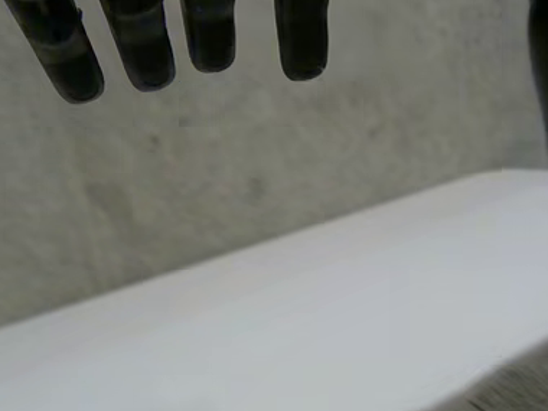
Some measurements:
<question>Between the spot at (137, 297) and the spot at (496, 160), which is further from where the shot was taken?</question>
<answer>Of the spot at (496, 160) and the spot at (137, 297), the one sitting further away is the spot at (496, 160).</answer>
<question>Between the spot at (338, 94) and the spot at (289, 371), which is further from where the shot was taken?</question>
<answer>Of the spot at (289, 371) and the spot at (338, 94), the one sitting further away is the spot at (338, 94).</answer>
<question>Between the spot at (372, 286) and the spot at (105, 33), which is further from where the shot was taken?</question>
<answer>Of the spot at (105, 33) and the spot at (372, 286), the one sitting further away is the spot at (105, 33).</answer>
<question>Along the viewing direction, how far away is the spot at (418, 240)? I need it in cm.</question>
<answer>The depth of the spot at (418, 240) is 63.4cm.</answer>
